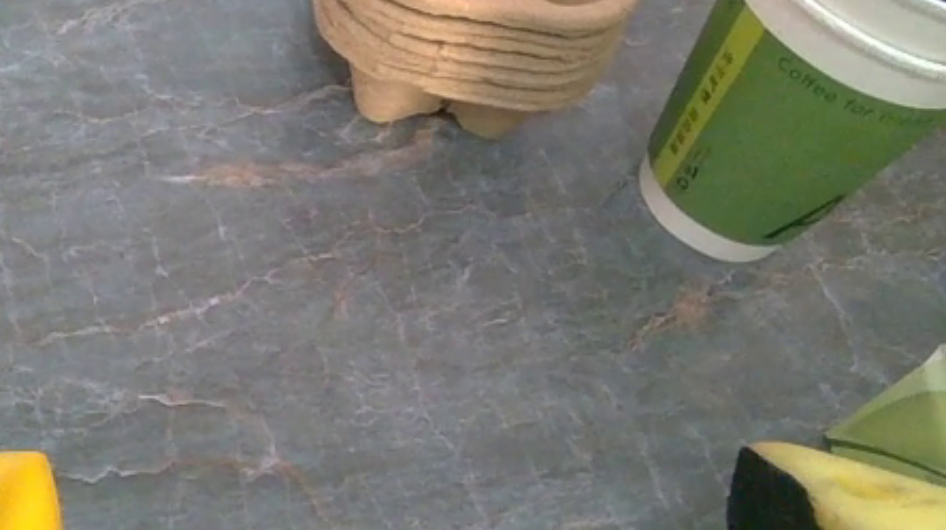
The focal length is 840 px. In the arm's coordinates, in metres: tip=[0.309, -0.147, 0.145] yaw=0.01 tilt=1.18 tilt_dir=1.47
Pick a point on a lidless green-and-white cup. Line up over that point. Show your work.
Lidless green-and-white cup: at (793, 107)
Where the gripper would land: below the image
Offset right in the image ≈ 0.137 m
Offset up in the image ≈ 0.145 m
Image right, in the arm's axes = (cos(yaw), sin(yaw)) = (cos(0.01), sin(0.01)) = (1.000, 0.010)
Image up, in the arm's axes = (-sin(yaw), cos(yaw)) = (-0.010, 1.000)
Move = offset right × image right + offset up × image up = 0.137 × (1.000, 0.010) + 0.145 × (-0.010, 1.000) = (0.136, 0.146) m
Goal = tip + move = (0.309, -0.147) + (0.136, 0.146) = (0.445, -0.001) m
Length of the move = √(0.136² + 0.146²) = 0.200 m
Lined up before moving (within 0.02 m)? 0.200 ≥ 0.02, so no
